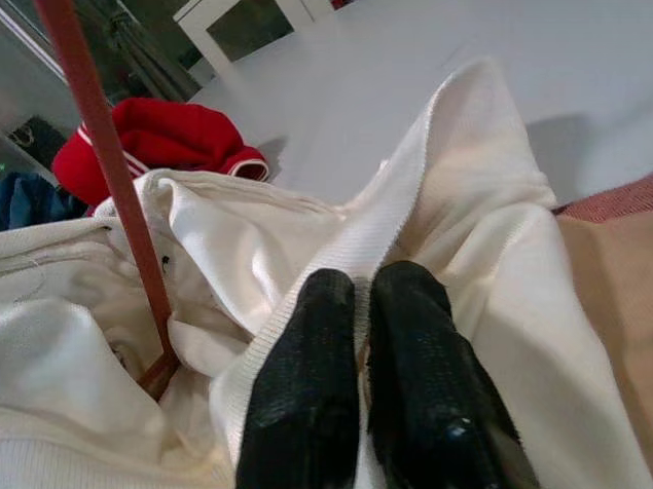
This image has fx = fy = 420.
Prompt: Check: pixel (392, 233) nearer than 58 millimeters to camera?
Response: nope

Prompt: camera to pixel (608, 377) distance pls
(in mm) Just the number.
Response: 83

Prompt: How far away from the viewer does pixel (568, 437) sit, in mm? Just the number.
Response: 80

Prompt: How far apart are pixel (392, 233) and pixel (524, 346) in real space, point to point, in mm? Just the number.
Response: 43

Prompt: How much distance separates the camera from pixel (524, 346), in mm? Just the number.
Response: 96

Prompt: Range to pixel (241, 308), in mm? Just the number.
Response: 148

